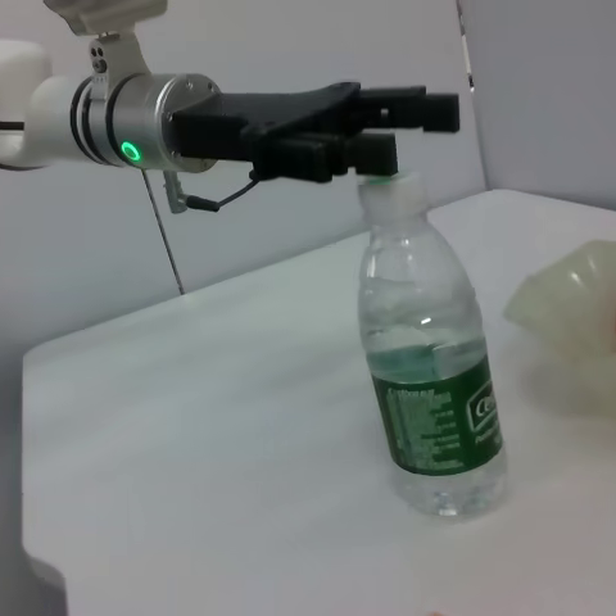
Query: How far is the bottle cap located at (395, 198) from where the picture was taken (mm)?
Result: 368
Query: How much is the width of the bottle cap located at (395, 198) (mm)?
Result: 20
